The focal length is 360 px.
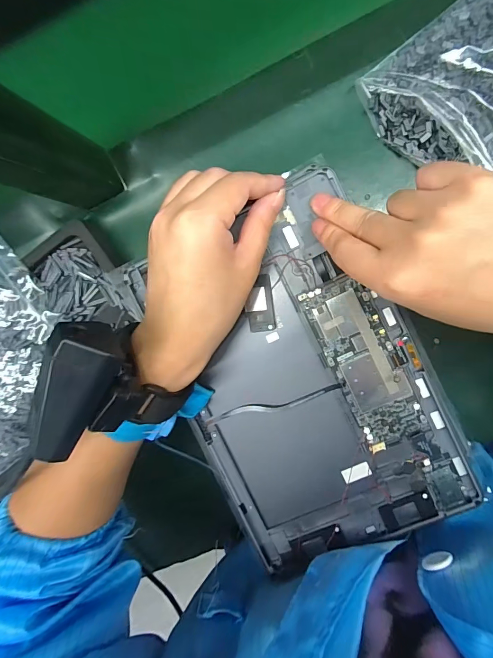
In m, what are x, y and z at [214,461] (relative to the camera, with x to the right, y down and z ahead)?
(-0.021, 0.096, 0.280)

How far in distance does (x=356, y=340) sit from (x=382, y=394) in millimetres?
42

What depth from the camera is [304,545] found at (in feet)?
0.903

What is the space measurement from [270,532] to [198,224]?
0.757 feet

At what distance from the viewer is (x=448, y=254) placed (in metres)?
0.152

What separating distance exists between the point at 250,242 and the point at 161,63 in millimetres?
275

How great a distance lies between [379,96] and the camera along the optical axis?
276mm

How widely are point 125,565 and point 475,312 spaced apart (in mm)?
291

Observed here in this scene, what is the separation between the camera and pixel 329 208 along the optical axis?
214mm

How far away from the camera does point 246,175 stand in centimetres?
20.6

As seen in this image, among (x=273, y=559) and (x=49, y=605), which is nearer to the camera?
(x=49, y=605)

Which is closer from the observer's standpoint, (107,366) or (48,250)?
(107,366)

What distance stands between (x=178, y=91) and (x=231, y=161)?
0.139 meters

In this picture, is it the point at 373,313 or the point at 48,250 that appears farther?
the point at 48,250

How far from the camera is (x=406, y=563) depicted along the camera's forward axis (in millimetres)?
249

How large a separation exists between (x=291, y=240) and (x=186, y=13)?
0.280 meters

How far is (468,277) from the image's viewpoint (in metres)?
0.155

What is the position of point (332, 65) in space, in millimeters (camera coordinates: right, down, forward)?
(75, -228, 285)

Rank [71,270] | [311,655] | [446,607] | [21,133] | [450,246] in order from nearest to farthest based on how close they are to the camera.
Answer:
[450,246]
[311,655]
[446,607]
[21,133]
[71,270]

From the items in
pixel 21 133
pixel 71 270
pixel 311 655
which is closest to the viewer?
pixel 311 655

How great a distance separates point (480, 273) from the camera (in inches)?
6.07

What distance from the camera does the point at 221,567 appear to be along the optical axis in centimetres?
31.4

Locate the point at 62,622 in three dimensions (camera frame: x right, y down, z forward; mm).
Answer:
(-107, 173, 245)
